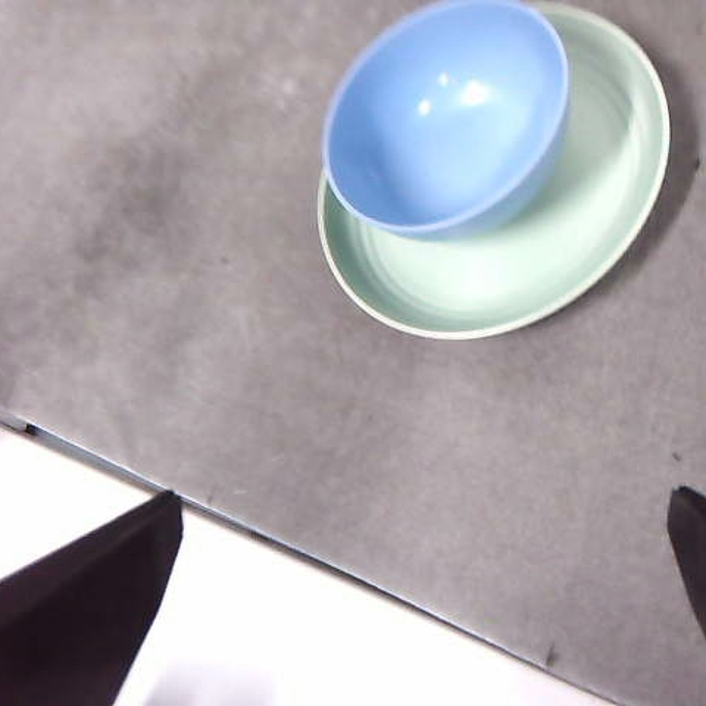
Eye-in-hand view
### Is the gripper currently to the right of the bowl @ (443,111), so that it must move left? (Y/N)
N

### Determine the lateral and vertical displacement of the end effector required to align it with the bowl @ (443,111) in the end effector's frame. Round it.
1cm right; 6cm up

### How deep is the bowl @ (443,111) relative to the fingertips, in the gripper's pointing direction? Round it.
32cm

